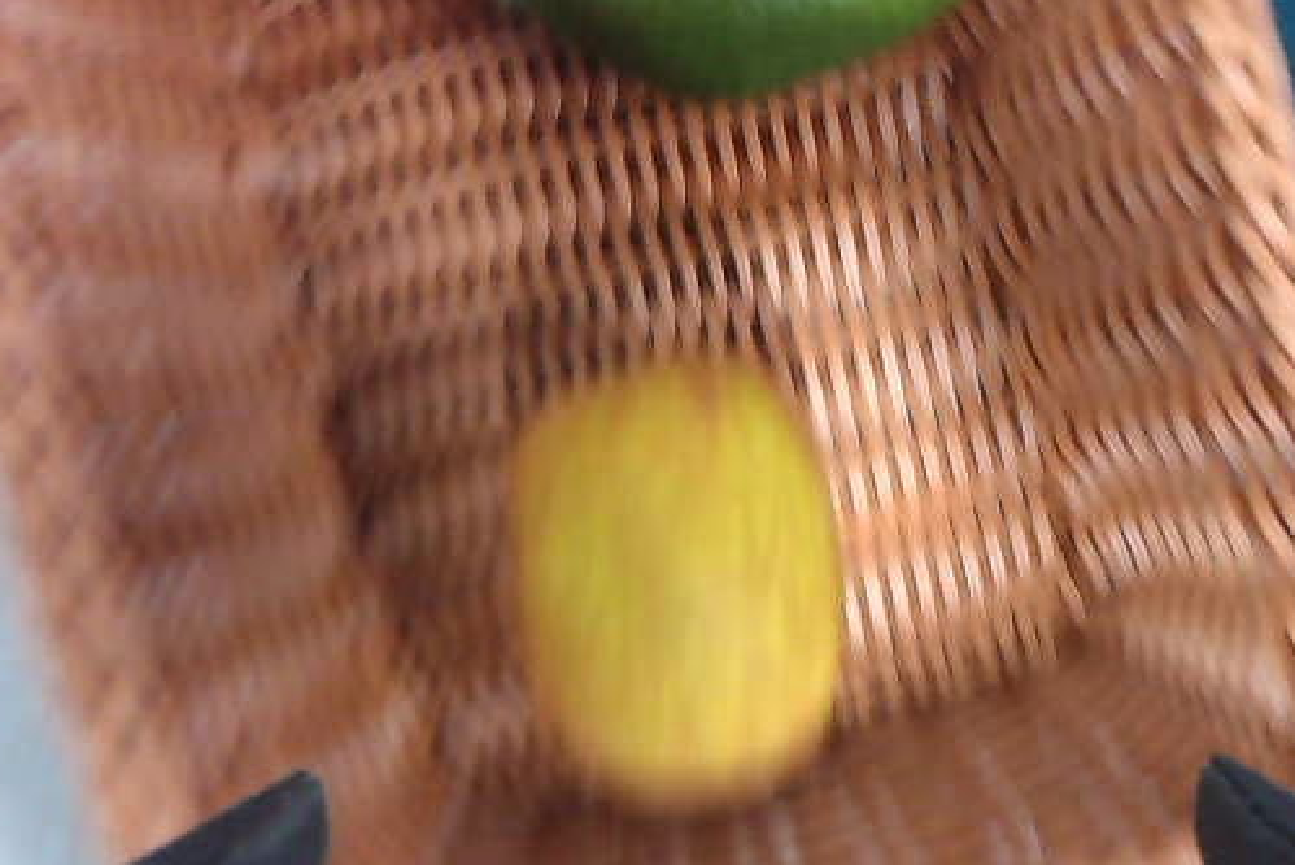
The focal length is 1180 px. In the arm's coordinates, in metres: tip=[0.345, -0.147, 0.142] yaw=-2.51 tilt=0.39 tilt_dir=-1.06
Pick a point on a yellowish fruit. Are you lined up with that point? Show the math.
Yellowish fruit: at (676, 577)
Spot straight below the gripper: (754, 715)
Offset right in the image ≈ -0.013 m
Offset up in the image ≈ 0.022 m
Image right, in the arm's axes = (cos(yaw), sin(yaw)) = (cos(-2.51), sin(-2.51)) = (-0.807, -0.590)
Image up, in the arm's axes = (-sin(yaw), cos(yaw)) = (0.590, -0.807)
Move = offset right · image right + offset up · image up = -0.013 · (-0.807, -0.590) + 0.022 · (0.590, -0.807) = (0.023, -0.010) m
Goal = tip + move = (0.345, -0.147) + (0.023, -0.010) = (0.368, -0.157) m
Length of the move = √(0.023² + (-0.010)²) = 0.025 m
Lined up (within 0.02 m)? 0.025 ≥ 0.02, so no
